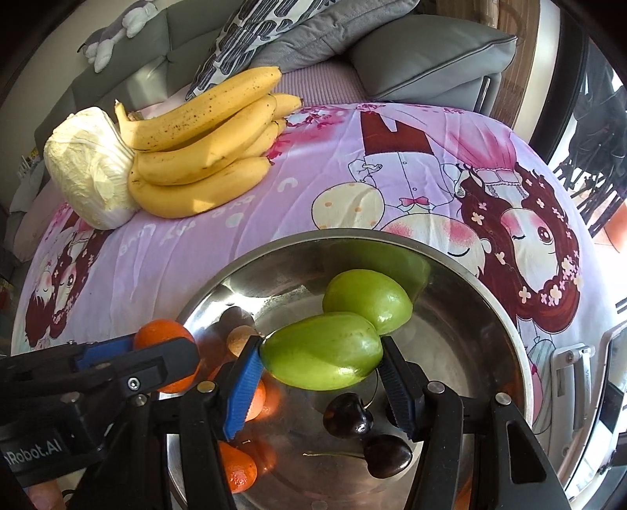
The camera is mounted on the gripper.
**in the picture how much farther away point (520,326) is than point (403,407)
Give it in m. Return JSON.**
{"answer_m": 0.054}

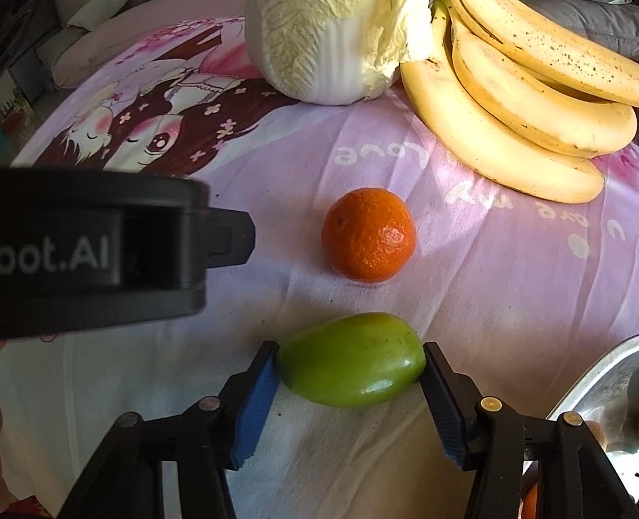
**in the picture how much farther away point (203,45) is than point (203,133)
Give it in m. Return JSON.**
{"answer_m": 0.083}

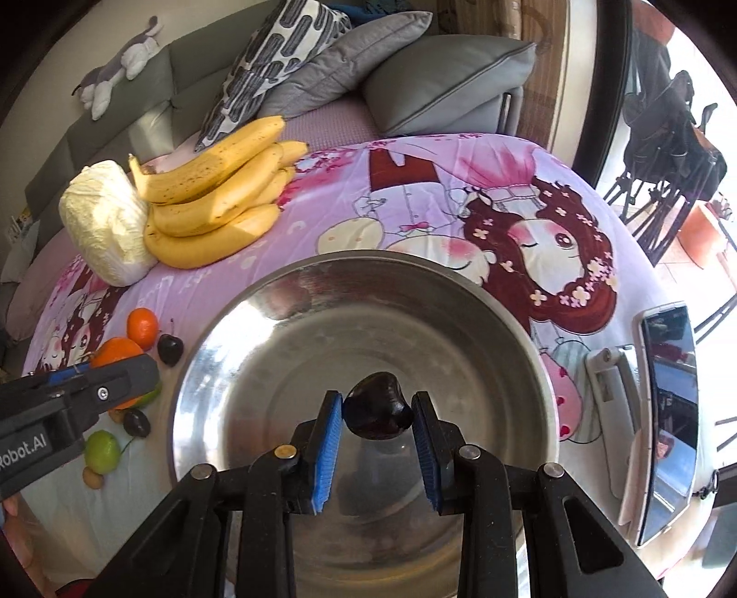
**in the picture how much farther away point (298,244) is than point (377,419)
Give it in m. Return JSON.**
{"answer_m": 0.134}

